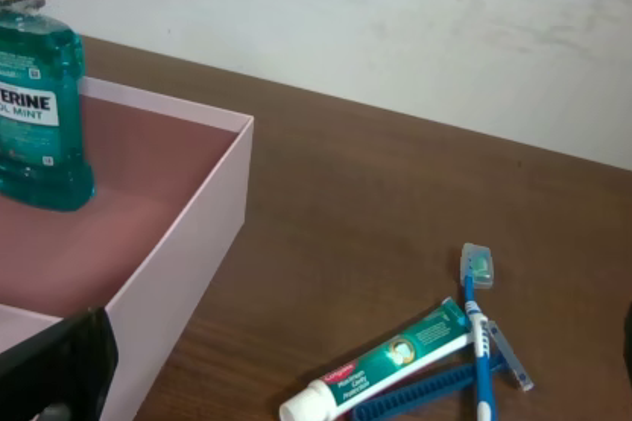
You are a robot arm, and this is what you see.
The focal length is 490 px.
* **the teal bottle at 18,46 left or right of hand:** left
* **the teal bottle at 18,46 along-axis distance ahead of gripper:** 22cm
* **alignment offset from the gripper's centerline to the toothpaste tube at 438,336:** 5cm to the right and 16cm down
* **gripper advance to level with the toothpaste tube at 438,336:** 16cm
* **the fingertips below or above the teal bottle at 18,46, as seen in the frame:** below
